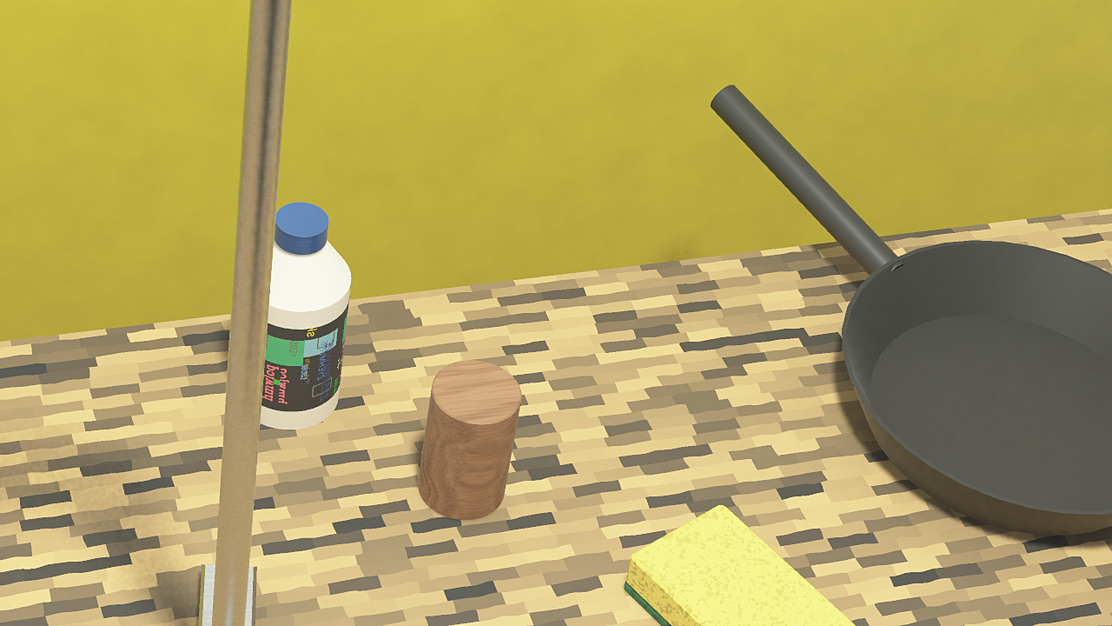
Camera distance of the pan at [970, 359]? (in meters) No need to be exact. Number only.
1.5

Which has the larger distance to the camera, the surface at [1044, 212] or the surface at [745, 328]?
surface at [1044, 212]

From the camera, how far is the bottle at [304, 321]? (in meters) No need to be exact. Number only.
1.3

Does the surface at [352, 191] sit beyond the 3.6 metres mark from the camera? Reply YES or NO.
NO

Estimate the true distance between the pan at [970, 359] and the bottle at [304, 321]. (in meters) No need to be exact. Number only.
0.4

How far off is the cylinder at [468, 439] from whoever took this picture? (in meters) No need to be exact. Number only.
1.3

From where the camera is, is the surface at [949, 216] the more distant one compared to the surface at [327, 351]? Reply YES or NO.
YES

